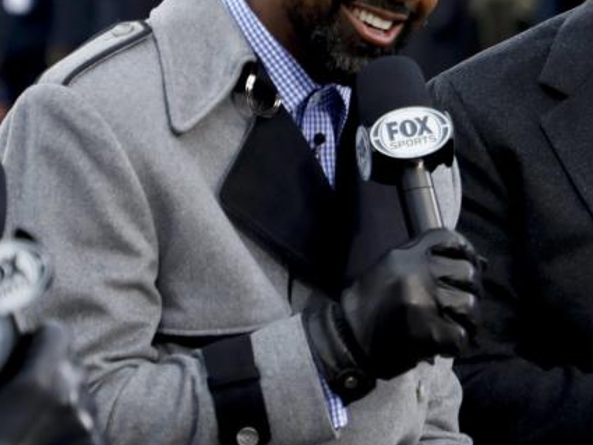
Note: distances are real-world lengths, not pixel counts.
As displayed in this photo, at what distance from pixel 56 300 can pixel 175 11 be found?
57 cm

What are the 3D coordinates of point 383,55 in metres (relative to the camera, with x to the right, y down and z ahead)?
(0.14, -0.26, 3.61)

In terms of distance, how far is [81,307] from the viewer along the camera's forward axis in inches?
130

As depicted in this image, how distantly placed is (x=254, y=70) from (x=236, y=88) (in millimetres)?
41

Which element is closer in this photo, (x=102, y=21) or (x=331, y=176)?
(x=331, y=176)

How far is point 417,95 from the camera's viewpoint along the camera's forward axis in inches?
124

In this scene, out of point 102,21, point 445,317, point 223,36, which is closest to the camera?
point 445,317

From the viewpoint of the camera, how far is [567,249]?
4105 mm

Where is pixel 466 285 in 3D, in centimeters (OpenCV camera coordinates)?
(23, 8, 306)

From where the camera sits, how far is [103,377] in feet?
10.8

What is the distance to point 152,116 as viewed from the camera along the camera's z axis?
347 centimetres

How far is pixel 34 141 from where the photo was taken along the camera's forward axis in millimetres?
3435

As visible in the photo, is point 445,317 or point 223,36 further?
point 223,36

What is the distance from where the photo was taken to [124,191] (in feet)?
11.1

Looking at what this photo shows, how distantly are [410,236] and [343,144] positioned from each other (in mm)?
482

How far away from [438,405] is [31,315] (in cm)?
80

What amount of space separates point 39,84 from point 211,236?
357 mm

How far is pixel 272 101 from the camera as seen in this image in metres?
3.57

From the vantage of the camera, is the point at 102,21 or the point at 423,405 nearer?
the point at 423,405

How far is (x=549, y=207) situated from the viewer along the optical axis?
4121 millimetres

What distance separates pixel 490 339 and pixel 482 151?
349 mm

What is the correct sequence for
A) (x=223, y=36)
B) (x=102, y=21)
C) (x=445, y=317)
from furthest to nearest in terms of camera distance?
(x=102, y=21)
(x=223, y=36)
(x=445, y=317)

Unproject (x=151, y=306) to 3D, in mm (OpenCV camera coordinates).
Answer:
(-215, 124, 3387)
